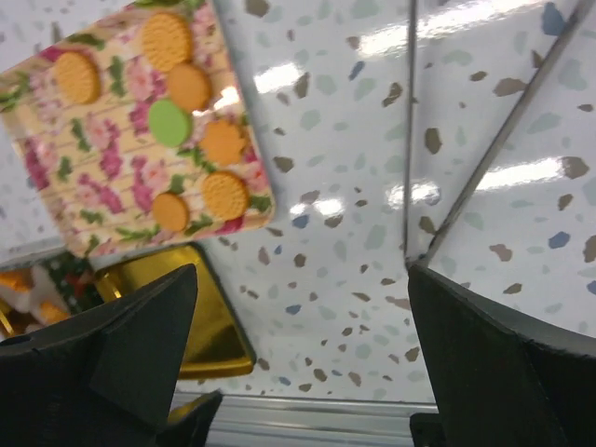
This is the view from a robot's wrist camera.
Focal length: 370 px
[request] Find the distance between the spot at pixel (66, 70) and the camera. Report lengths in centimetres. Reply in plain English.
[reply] Relative to the camera, the spot at pixel (66, 70) sits at a depth of 35.3 centimetres.
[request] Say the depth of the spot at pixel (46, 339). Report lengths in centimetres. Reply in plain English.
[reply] The spot at pixel (46, 339) lies at roughly 7.3 centimetres from the camera.
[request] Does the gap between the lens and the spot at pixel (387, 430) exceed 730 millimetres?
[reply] No
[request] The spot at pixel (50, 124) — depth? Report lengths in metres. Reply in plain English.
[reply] The spot at pixel (50, 124) sits 0.398 metres from the camera.
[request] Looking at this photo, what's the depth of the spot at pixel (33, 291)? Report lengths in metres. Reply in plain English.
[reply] In camera coordinates, the spot at pixel (33, 291) has a depth of 0.484 metres.
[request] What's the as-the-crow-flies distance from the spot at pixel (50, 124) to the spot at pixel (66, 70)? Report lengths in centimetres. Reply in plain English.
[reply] The Euclidean distance from the spot at pixel (50, 124) to the spot at pixel (66, 70) measures 7.6 centimetres.
